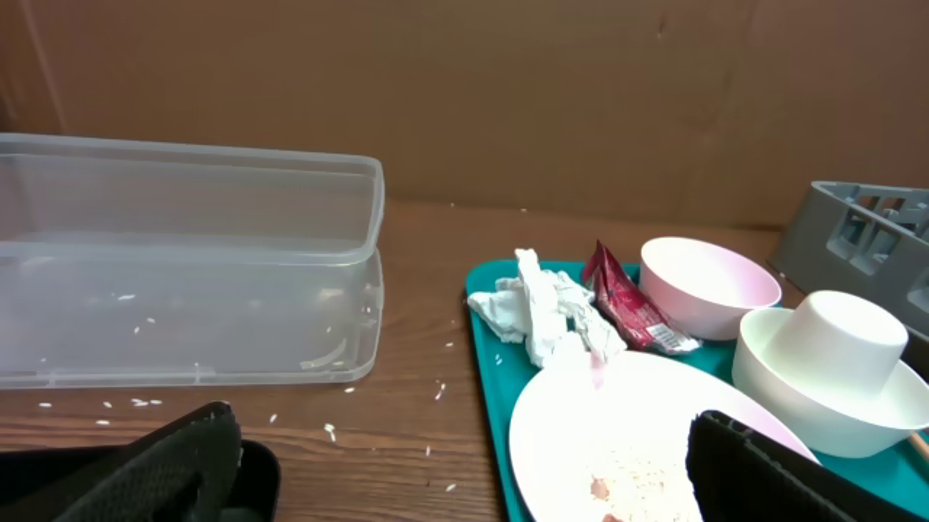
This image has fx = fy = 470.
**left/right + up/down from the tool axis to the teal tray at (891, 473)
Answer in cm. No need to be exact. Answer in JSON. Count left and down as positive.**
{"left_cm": -28, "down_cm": 19}

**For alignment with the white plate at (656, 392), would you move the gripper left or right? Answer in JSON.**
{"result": "right"}

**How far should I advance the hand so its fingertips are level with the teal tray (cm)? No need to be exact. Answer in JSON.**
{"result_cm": 15}

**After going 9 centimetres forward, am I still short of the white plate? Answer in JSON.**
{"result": true}

